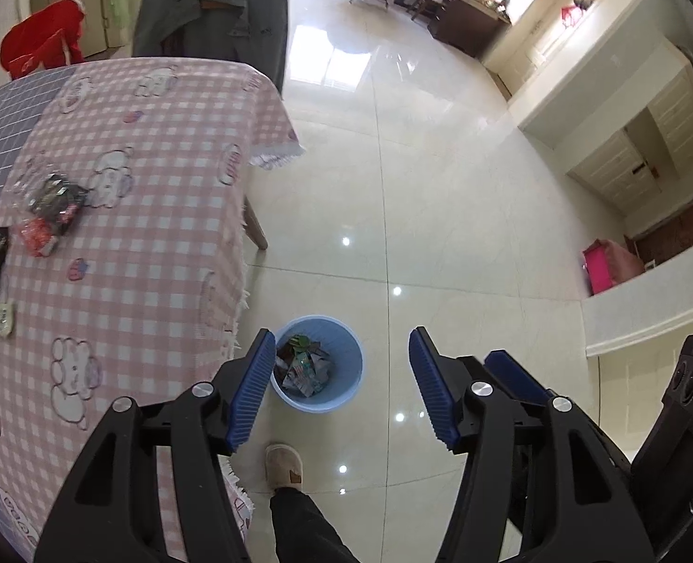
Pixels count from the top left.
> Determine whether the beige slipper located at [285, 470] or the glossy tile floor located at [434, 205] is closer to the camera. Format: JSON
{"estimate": "beige slipper"}
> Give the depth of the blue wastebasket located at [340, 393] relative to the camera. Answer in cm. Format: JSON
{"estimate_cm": 72.6}
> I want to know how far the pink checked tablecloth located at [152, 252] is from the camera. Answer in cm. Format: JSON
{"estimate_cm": 21.3}
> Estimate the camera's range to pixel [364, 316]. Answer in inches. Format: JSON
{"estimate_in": 40.6}
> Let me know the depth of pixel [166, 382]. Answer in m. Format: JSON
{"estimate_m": 0.187}
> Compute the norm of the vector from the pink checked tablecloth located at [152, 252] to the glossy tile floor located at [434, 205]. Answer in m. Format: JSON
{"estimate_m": 1.303}
